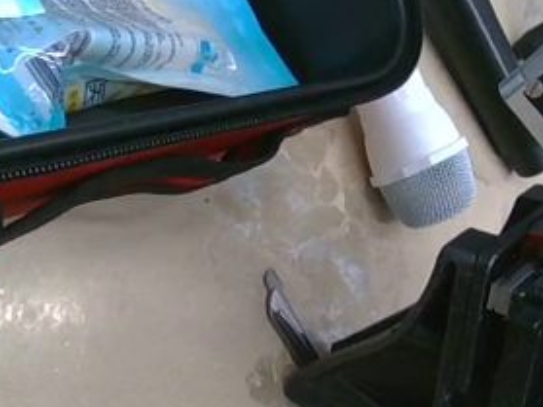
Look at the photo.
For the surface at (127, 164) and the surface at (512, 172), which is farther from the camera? My answer is the surface at (512, 172).
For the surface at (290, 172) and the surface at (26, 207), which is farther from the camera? My answer is the surface at (290, 172).
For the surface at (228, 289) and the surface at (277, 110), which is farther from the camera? My answer is the surface at (228, 289).
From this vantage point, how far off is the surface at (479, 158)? Roughly 48.3 centimetres.
